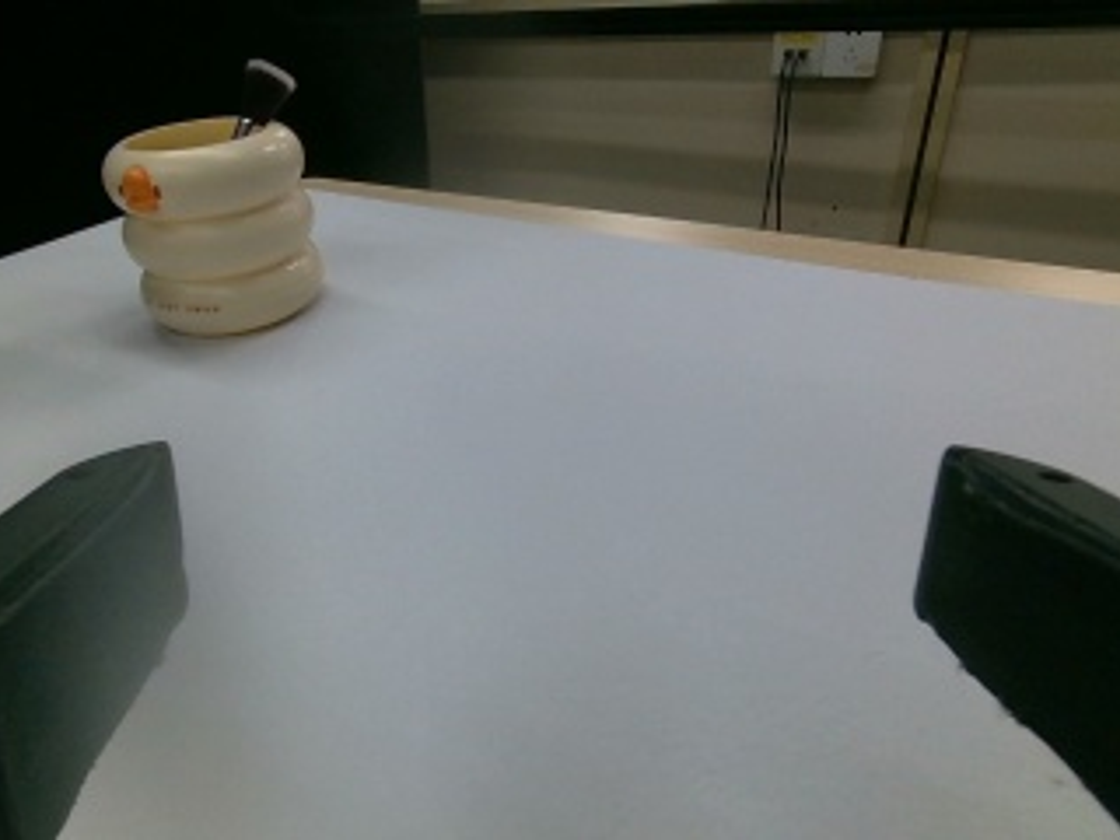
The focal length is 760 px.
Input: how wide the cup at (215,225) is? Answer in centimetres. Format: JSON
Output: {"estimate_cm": 9.8}
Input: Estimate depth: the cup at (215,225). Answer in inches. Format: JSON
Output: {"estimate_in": 14.9}
